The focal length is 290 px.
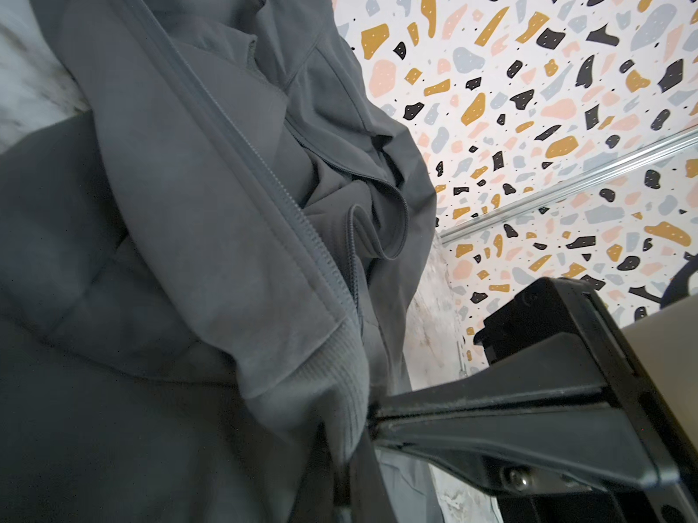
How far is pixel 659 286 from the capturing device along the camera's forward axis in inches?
25.53

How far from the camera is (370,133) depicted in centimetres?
33.6

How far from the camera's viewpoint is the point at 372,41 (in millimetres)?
525

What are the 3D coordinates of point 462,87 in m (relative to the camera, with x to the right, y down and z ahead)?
(0.219, -0.316, 0.599)

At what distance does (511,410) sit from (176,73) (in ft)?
0.529

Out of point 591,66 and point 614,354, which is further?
point 591,66

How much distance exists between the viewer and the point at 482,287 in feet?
2.724

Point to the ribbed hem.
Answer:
[322, 376]

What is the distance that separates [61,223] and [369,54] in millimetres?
564

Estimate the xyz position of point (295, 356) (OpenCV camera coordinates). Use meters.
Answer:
(-0.016, 0.026, 0.084)

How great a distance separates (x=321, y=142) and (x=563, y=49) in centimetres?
55.0

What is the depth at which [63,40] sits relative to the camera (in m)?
0.135

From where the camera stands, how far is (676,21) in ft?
1.750

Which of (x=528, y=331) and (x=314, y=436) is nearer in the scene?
(x=314, y=436)

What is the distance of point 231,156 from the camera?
0.316ft

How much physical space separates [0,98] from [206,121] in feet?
0.329

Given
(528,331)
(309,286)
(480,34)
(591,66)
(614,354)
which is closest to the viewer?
(309,286)

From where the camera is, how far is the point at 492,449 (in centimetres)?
8.9
